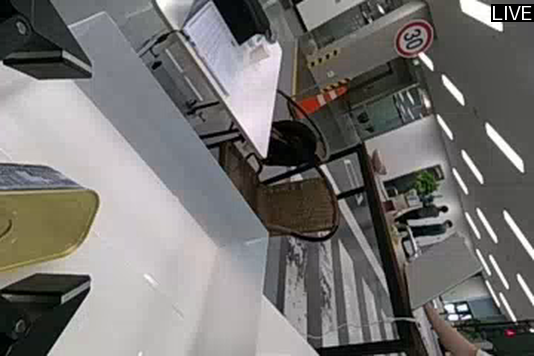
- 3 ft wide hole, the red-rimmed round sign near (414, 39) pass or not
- yes
